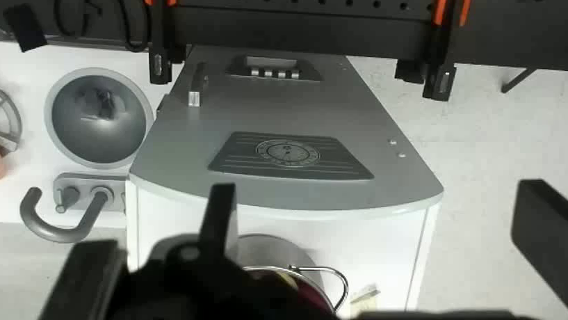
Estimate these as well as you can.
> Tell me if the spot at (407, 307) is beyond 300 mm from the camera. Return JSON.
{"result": true}
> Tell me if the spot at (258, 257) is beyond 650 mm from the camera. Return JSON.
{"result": false}
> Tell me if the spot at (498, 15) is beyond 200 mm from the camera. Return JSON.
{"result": true}
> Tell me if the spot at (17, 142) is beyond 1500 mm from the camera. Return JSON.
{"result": false}
